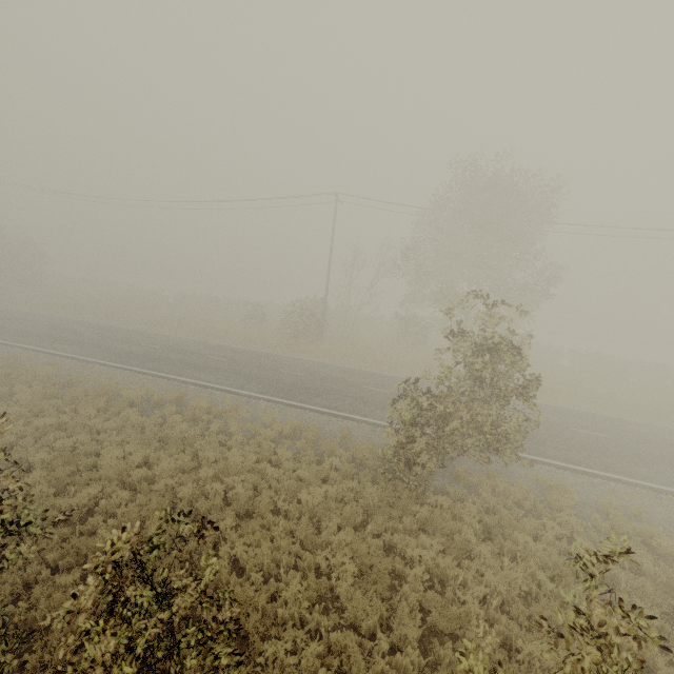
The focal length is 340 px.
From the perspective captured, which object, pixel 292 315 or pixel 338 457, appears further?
pixel 292 315

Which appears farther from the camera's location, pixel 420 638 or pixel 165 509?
pixel 420 638

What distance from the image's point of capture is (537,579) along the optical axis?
7684 millimetres

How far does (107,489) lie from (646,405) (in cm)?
2637

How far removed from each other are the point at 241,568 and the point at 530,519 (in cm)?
785

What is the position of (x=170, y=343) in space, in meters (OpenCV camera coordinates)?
(-11.38, 0.47, 22.98)

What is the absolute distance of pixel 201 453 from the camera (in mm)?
10773

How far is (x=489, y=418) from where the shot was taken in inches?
399

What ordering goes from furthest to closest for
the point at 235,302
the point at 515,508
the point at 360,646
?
the point at 235,302, the point at 515,508, the point at 360,646

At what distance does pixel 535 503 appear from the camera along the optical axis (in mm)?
10461

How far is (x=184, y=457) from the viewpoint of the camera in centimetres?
1084

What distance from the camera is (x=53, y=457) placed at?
9906 millimetres

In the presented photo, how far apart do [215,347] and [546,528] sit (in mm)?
20630

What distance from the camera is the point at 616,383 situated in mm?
26188

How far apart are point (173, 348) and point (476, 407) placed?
63.0 ft

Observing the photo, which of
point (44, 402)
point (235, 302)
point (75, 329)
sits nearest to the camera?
point (44, 402)

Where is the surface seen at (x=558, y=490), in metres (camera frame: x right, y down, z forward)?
(7.09, 4.90, 10.77)

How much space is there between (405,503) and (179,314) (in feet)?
101

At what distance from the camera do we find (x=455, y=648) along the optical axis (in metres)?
6.36

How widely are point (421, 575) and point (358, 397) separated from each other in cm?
987

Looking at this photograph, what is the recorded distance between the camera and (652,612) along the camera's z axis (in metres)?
7.03

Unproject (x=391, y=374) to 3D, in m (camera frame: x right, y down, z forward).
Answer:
(3.48, 2.40, 21.62)

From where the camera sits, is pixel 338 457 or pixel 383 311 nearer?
pixel 338 457
